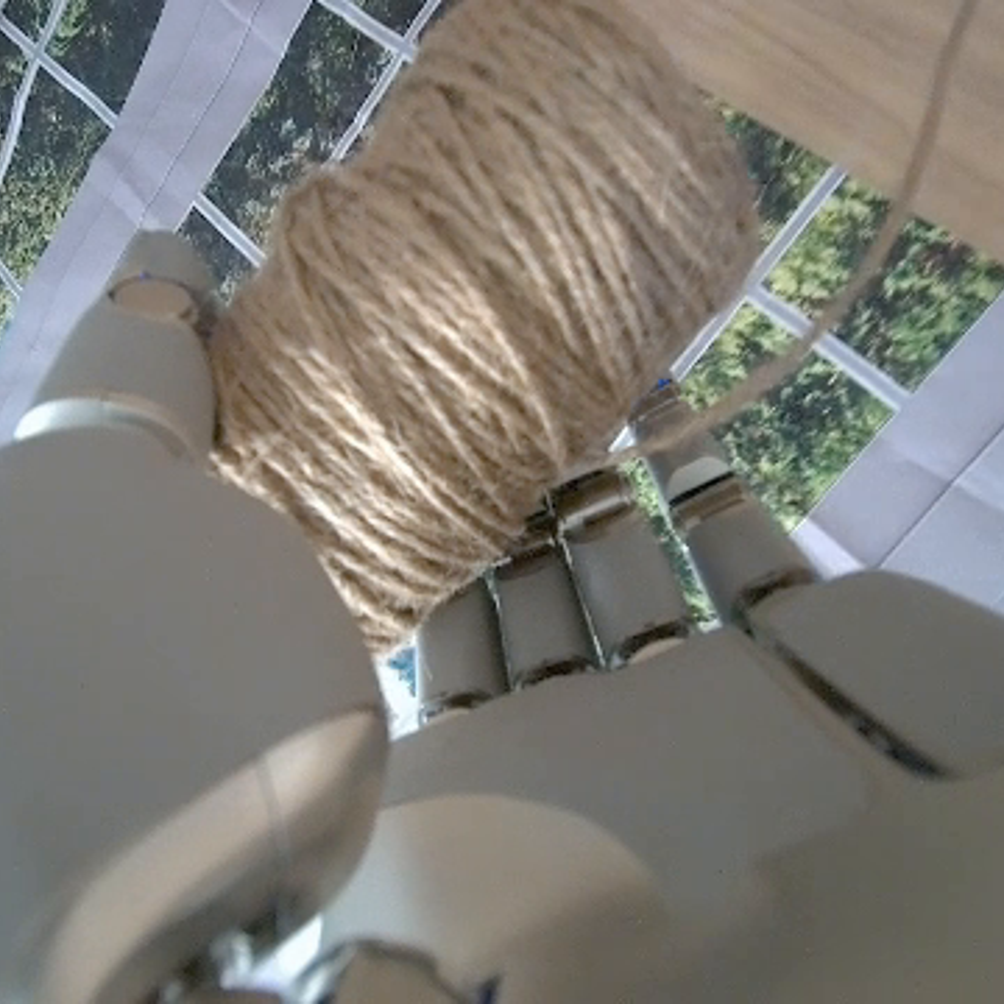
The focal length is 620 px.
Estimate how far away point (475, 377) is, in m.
0.089
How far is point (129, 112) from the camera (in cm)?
63.5
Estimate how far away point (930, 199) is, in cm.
36.5
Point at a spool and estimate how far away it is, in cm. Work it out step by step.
Position in the image: (472, 291)
Edge pixels: (319, 168), (618, 432)
Apparent size = sqrt((618 - 319)**2 + (432 - 168)**2) = 399 px
Actual size ~ 6.0 cm
Depth = focal length * actual size / apparent size = 620 * 6.0 / 399 = 9.3 cm
